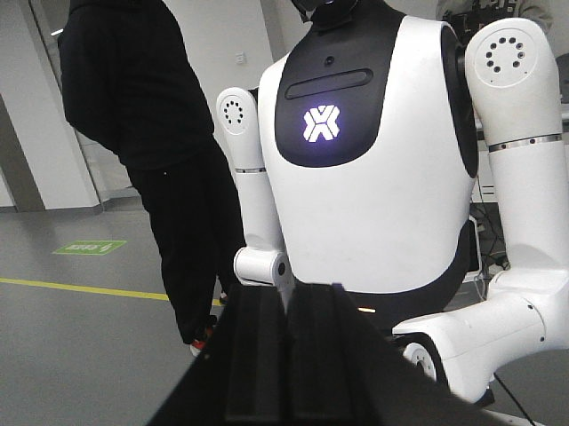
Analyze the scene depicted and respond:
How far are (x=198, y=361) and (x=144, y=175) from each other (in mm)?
1504

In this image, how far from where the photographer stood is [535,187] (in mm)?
523

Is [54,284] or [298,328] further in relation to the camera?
[54,284]

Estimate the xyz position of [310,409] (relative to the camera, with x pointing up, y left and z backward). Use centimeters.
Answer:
(-3.5, -0.5, -7.4)

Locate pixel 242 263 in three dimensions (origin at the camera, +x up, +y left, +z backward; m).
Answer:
(-0.125, 0.078, -0.838)

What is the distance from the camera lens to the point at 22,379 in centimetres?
222.1

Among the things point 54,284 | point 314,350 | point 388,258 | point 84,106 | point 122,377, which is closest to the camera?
point 314,350

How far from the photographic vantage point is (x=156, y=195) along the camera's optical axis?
5.057 feet

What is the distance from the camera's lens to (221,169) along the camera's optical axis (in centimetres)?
181.3

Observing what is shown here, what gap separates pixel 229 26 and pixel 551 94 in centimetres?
332.1

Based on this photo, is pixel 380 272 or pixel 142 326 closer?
pixel 380 272

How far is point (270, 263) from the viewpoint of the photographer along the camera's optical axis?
81.0cm

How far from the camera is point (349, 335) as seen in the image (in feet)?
0.300

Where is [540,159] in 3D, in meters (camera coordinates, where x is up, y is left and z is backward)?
(0.045, -0.300, -0.519)

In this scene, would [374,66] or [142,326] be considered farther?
[142,326]

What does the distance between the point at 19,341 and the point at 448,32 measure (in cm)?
291.4

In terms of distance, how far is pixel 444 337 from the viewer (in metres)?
0.423

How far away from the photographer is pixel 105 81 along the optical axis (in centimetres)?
130.9

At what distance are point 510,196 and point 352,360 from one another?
0.533m

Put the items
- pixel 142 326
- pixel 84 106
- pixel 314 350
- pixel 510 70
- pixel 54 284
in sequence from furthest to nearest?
pixel 54 284, pixel 142 326, pixel 84 106, pixel 510 70, pixel 314 350

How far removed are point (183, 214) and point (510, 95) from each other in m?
1.248

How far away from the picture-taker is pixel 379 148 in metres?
0.546

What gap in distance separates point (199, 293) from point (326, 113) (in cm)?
132.1
